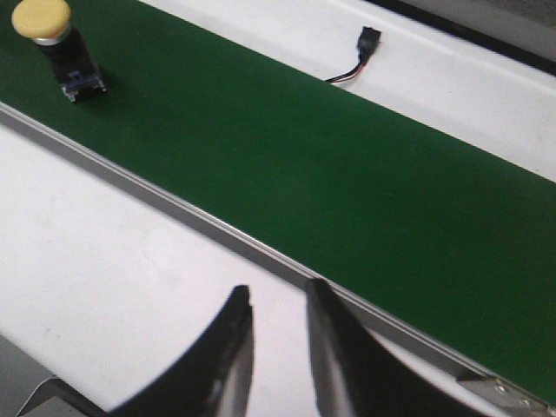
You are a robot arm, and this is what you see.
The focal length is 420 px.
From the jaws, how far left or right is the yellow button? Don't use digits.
Left: one hundred forty-six millimetres.

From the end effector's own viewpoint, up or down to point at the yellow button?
Up.

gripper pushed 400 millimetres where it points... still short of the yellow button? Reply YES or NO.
NO.

